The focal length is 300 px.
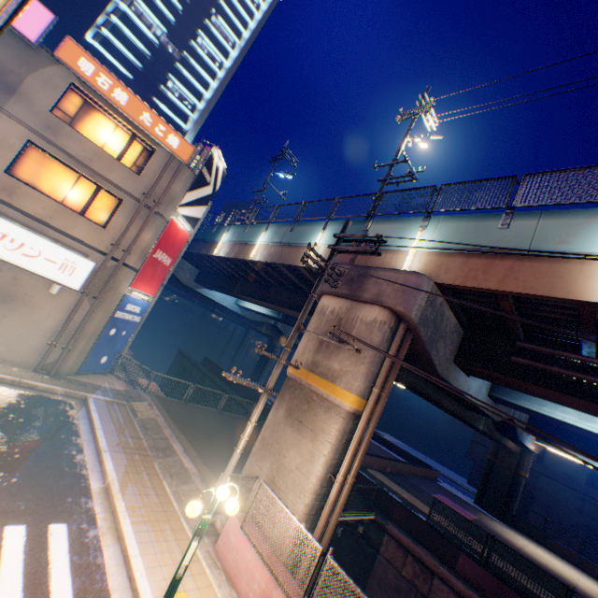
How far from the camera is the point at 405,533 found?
46.1 ft

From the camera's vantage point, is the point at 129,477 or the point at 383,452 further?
the point at 383,452

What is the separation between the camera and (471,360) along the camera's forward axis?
36.0ft

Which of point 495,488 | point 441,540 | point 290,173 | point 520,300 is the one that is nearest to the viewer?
point 520,300

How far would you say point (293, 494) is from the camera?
8.59 meters

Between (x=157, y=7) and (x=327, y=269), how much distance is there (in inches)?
1888

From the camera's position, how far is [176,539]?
748 centimetres

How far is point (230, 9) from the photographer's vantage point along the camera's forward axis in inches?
1661

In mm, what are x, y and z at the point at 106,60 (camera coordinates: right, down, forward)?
(-22155, -27546, 34500)

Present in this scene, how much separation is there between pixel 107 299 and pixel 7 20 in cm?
1186

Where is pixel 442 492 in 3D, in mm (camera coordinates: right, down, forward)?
(13079, 17680, 27266)

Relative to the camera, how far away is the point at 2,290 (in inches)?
469

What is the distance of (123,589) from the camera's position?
19.4 ft

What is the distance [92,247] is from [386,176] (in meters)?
13.9

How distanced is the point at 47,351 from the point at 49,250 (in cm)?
432

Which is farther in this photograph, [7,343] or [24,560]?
[7,343]

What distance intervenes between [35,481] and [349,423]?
323 inches

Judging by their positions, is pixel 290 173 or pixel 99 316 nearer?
pixel 99 316

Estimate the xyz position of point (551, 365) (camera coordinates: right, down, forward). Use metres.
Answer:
(7.73, 2.04, 9.15)

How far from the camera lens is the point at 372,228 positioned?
40.5 feet

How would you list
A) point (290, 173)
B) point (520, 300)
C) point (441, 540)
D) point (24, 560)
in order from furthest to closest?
point (290, 173)
point (441, 540)
point (520, 300)
point (24, 560)

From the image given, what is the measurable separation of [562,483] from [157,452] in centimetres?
4458

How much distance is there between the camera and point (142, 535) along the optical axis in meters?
7.10
